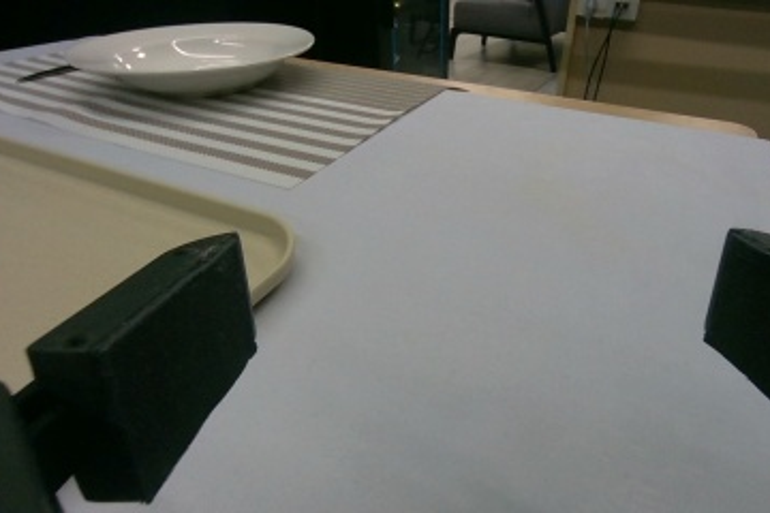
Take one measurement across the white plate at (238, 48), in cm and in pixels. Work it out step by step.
Physical span: about 18.0 cm
Edge pixels: (67, 59), (281, 59)
Apparent span = 281 - 67 = 214 px
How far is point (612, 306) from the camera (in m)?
0.202
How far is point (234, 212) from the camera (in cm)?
23.7
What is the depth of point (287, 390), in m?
0.167
